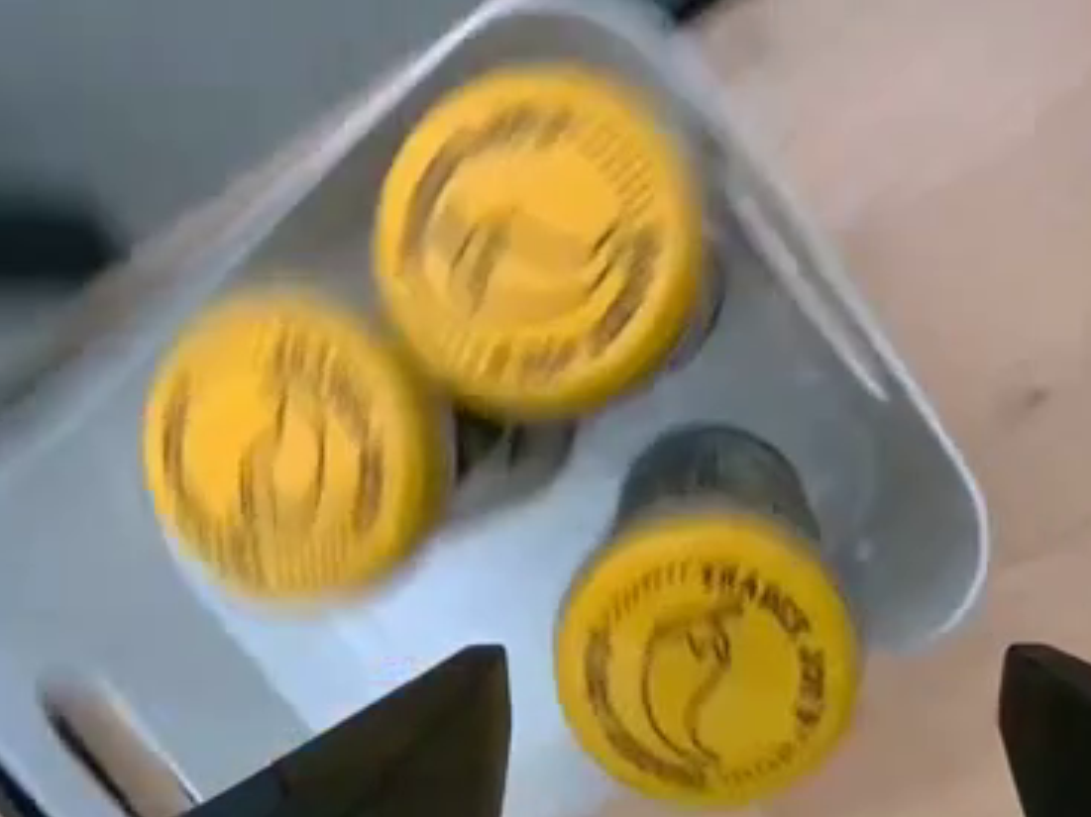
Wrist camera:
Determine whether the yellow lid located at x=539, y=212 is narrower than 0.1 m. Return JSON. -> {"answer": true}
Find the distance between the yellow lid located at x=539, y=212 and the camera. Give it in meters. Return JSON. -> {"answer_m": 0.137}
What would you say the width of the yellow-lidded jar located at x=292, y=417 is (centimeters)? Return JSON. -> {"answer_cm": 4.8}
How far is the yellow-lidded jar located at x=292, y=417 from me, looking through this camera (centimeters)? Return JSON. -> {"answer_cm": 14.4}
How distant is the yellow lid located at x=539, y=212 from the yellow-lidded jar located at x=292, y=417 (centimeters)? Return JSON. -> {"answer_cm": 4.8}
